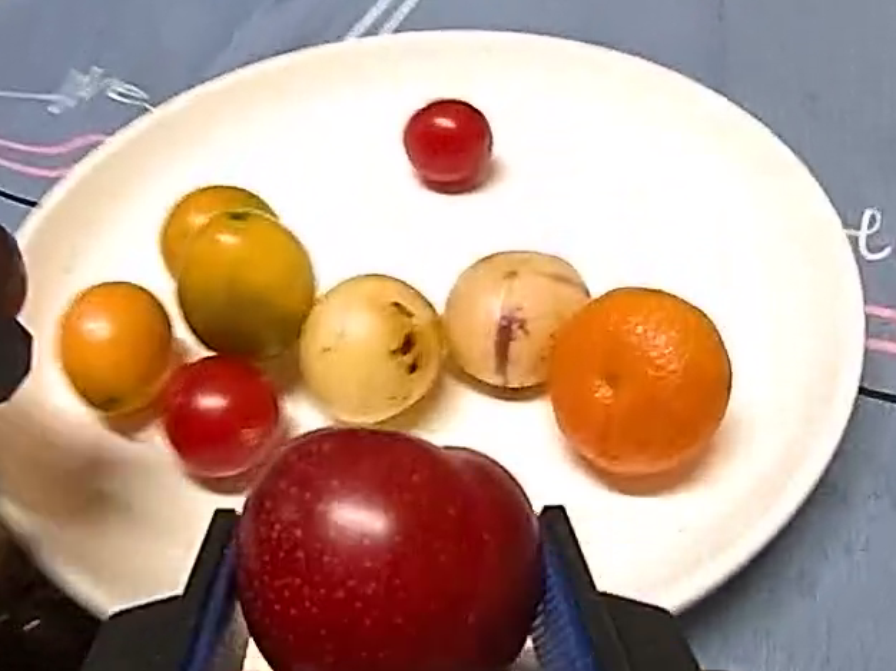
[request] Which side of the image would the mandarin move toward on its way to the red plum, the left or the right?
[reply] left
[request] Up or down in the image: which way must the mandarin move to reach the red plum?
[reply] down
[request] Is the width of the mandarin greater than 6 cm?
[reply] no
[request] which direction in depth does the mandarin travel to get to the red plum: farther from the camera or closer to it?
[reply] closer
